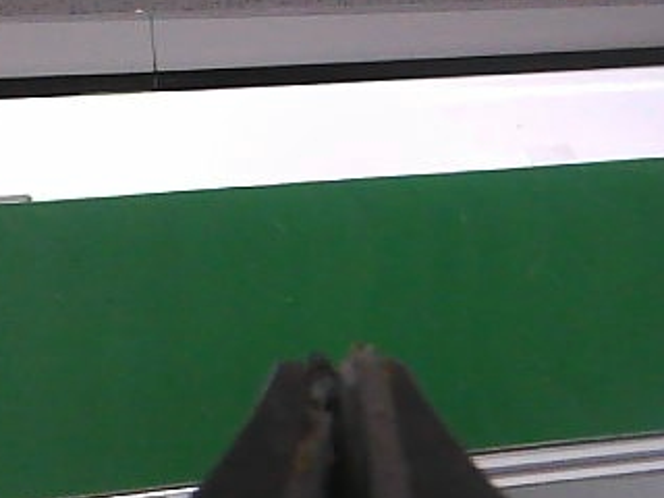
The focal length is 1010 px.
Query: Please tell me the depth of the spot at pixel (424, 440) as seen from the camera.
Result: 0.095 m
Query: What's the z-distance of the spot at pixel (52, 220) from the camera?
Result: 0.428 m
Query: What's the 3D distance the spot at pixel (42, 360) to the spot at pixel (52, 220)?
Result: 0.074 m
